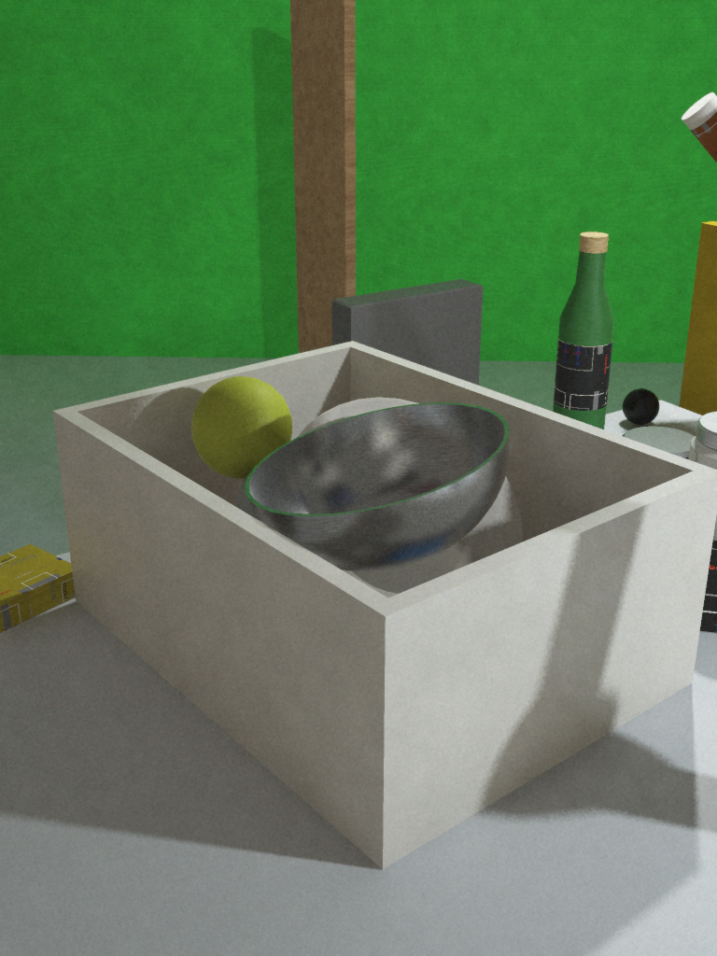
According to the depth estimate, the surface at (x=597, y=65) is 376.8 cm from the camera.
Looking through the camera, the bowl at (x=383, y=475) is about 79.9 cm away.
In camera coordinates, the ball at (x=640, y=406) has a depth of 127.4 cm.
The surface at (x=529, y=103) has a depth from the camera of 382.6 cm.
